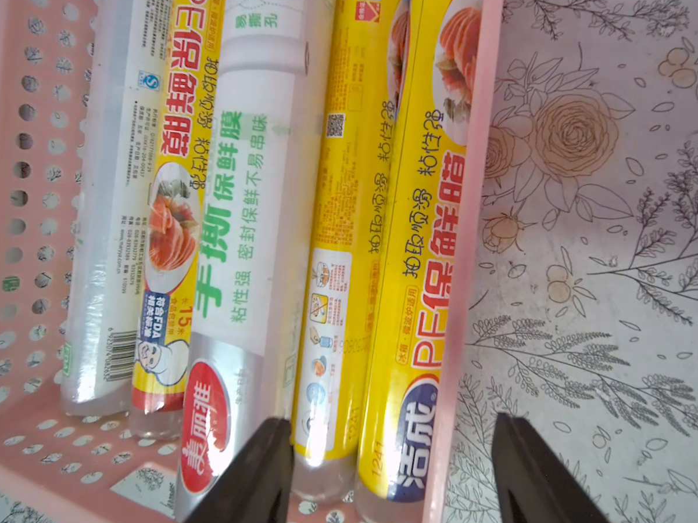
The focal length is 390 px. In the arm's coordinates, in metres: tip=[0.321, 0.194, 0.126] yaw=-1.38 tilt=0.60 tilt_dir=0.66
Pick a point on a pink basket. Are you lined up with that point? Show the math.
Pink basket: at (56, 459)
Spot straight below the gripper: (446, 356)
Offset right in the image ≈ -0.195 m
Offset up in the image ≈ -0.057 m
Image right, in the arm's axes = (cos(yaw), sin(yaw)) = (cos(-1.38), sin(-1.38)) = (0.190, -0.982)
Image up, in the arm's axes = (-sin(yaw), cos(yaw)) = (0.982, 0.190)
Move = offset right × image right + offset up × image up = -0.195 × (0.190, -0.982) + (-0.057) × (0.982, 0.190) = (-0.093, 0.181) m
Target = tip + move = (0.321, 0.194) + (-0.093, 0.181) = (0.228, 0.375) m
Length of the move = √((-0.093)² + 0.181²) = 0.203 m
Lined up (within 0.02 m)? 0.203 ≥ 0.02, so no
